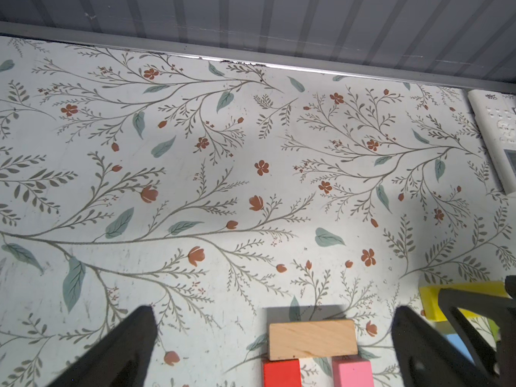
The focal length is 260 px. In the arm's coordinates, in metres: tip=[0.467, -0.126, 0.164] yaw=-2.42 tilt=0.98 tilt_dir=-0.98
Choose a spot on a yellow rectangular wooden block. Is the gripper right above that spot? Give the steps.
Yellow rectangular wooden block: pixel (309, 339)
Spot straight below the gripper: (240, 319)
Error right in the image ≈ 0.057 m
Error up in the image ≈ -0.014 m
Image right, in the arm's axes = (cos(yaw), sin(yaw)) = (cos(-2.42), sin(-2.42)) = (-0.751, -0.661)
Image up, in the arm's axes = (-sin(yaw), cos(yaw)) = (0.661, -0.751)
Move = error right × image right + error up × image up = 0.057 × (-0.751, -0.661) + (-0.014) × (0.661, -0.751) = (-0.052, -0.027) m
New position = tip + move = (0.467, -0.126) + (-0.052, -0.027) = (0.415, -0.153) m
Length of the move = √((-0.052)² + (-0.027)²) = 0.059 m
Lined up (within 0.02 m)? 0.059 ≥ 0.02, so no
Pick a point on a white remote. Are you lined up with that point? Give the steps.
White remote: pixel (503, 129)
Spot straight below the gripper: (240, 319)
Error right in the image ≈ 0.348 m
Error up in the image ≈ 0.215 m
Image right, in the arm's axes = (cos(yaw), sin(yaw)) = (cos(-2.42), sin(-2.42)) = (-0.751, -0.661)
Image up, in the arm's axes = (-sin(yaw), cos(yaw)) = (0.661, -0.751)
Move = error right × image right + error up × image up = 0.348 × (-0.751, -0.661) + 0.215 × (0.661, -0.751) = (-0.119, -0.391) m
New position = tip + move = (0.467, -0.126) + (-0.119, -0.391) = (0.348, -0.517) m
Length of the move = √((-0.119)² + (-0.391)²) = 0.409 m
Lined up (within 0.02 m)? 0.409 ≥ 0.02, so no
